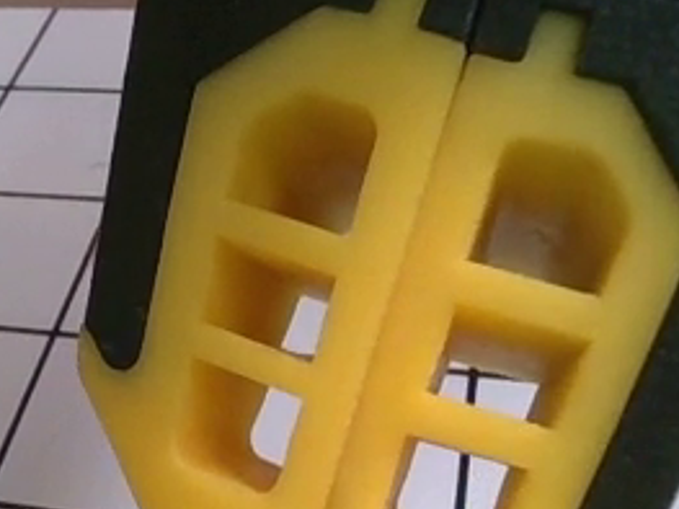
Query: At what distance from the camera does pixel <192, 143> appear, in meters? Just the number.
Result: 0.088
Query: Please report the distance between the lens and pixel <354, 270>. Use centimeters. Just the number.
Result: 8.5
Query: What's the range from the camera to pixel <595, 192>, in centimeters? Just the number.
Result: 8.5
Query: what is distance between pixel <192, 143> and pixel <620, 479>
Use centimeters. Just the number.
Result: 4.5
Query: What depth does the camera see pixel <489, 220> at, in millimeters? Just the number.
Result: 87
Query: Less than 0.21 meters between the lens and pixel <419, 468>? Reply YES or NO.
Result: NO
